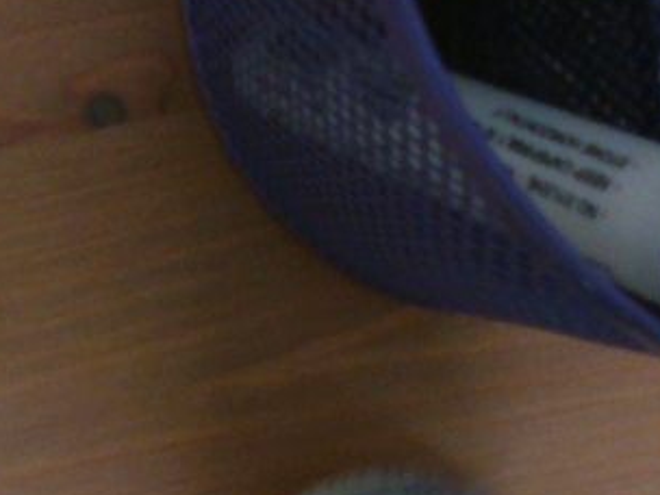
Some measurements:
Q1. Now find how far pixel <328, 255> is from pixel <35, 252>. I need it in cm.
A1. approximately 4.7 cm

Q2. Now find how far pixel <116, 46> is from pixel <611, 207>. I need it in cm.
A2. approximately 10.0 cm

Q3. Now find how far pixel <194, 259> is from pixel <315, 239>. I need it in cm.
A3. approximately 2.2 cm

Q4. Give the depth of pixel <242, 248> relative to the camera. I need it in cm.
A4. approximately 21.9 cm

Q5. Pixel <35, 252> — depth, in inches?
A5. approximately 8.2 in

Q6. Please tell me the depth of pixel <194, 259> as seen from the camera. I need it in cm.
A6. approximately 21.7 cm

